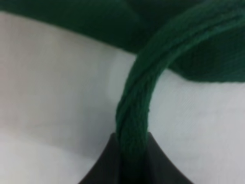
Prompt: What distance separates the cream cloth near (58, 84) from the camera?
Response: 5.4 in

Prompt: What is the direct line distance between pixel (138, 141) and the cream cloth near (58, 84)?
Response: 2.5 in

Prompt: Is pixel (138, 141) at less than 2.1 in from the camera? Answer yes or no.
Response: no

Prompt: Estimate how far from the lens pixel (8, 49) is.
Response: 5.1 in

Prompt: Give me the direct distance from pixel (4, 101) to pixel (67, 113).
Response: 1.5 in

